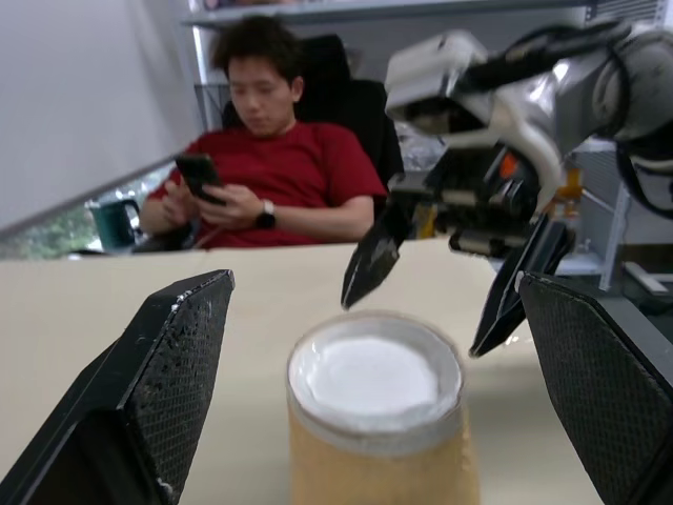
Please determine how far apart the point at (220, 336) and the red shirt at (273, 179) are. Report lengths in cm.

93.2 cm

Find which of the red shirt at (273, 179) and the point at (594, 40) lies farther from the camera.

the red shirt at (273, 179)

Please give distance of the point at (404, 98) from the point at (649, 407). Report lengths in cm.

16.4 cm

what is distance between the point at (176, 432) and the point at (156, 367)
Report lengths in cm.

1.3 cm

